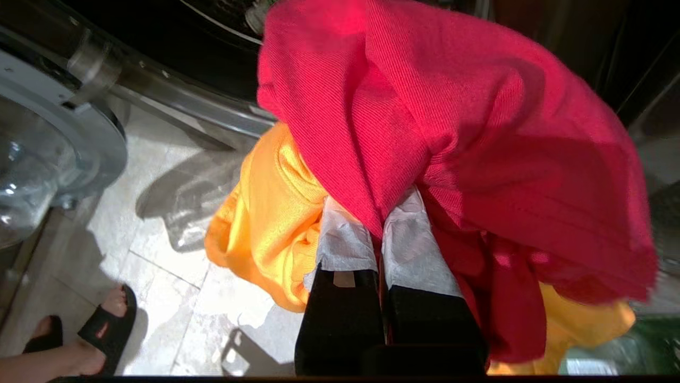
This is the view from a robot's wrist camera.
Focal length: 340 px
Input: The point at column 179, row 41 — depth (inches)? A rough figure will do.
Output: It's 20 in away.
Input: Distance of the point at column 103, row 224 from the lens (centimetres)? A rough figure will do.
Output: 116 cm, roughly.
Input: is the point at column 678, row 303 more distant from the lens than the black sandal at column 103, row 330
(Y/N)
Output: N
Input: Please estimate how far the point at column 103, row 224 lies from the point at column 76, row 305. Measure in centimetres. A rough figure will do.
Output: Straight line: 27 cm.
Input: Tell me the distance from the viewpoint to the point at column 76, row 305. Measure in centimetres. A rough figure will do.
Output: Around 113 cm.
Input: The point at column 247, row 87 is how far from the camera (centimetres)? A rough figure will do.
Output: 53 cm.
